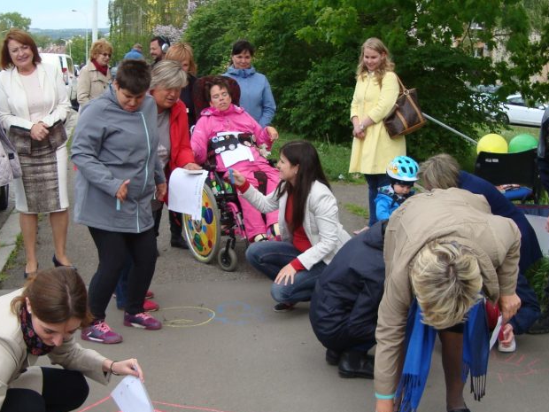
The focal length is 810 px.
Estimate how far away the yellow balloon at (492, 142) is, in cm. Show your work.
Endpoints: (476, 145), (508, 143)
Physical span ~ 32.8 cm
Span in pixels = sqrt((508 - 476)**2 + (145 - 143)**2) = 32 px
Distance = focal length * physical span / span in pixels = 810 * 32.8 / 32 = 830.2 cm
